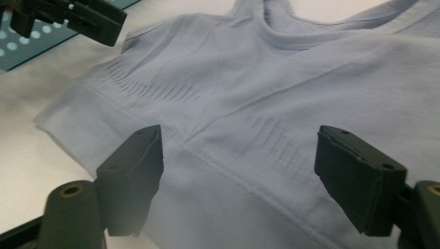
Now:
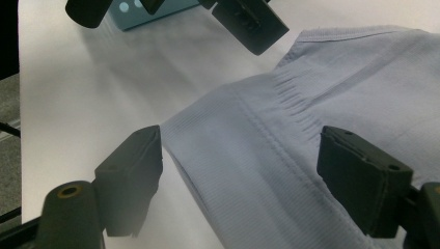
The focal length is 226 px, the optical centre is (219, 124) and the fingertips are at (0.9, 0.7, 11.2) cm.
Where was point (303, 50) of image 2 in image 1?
[129, 44]
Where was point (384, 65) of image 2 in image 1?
[171, 39]
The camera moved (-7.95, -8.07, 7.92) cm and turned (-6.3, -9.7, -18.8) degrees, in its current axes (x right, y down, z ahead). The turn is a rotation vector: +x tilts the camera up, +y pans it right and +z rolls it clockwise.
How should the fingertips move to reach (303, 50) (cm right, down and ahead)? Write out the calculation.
Match in image 1: (129, 44)
Lens distortion: small
Corrected for the turn = (129, 44) rotated by (6.3, 9.7, 18.8) degrees = (201, 0)
Parallax in x = 201 - 303 = -102 px
Pixels from centre = 201 - 219 = -18 px
Depth = (focal length * move right - pixels from centre * move ahead) / parallax = (226 * (-7.95) - (-18) * 7.92) / (-102) = (-1796.7 - (-142.56)) / (-102) = -1654.14 / (-102) = 16.2 cm
Right of the camera = (x - centre x) * depth / focal length = (303 - 219) * 16.2 / 226 = 6.0 cm
Down from the camera = (y - centre y) * depth / focal length = (50 - 124) * 16.2 / 226 = -5.3 cm
Offset = (right, down, depth) - fingertips = (6.0, -5.3, 16.2) - (0.9, 0.7, 11.2) = (5.1, -6.0, 5.0) cm
Between the fingers? no
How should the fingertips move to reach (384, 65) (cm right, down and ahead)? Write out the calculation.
Match in image 1: (171, 39)
Lens distortion: small
Corrected for the turn = (171, 39) rotated by (6.3, 9.7, 18.8) degrees = (243, 6)
Parallax in x = 243 - 384 = -141 px
Pixels from centre = 243 - 219 = 24 px
Depth = (focal length * move right - pixels from centre * move ahead) / parallax = (226 * (-7.95) - 24 * 7.92) / (-141) = (-1796.7 - 190.08) / (-141) = -1986.78 / (-141) = 14.1 cm
Right of the camera = (x - centre x) * depth / focal length = (384 - 219) * 14.1 / 226 = 10.3 cm
Down from the camera = (y - centre y) * depth / focal length = (65 - 124) * 14.1 / 226 = -3.7 cm
Offset = (right, down, depth) - fingertips = (10.3, -3.7, 14.1) - (0.9, 0.7, 11.2) = (9.4, -4.4, 2.9) cm
Between the fingers? no
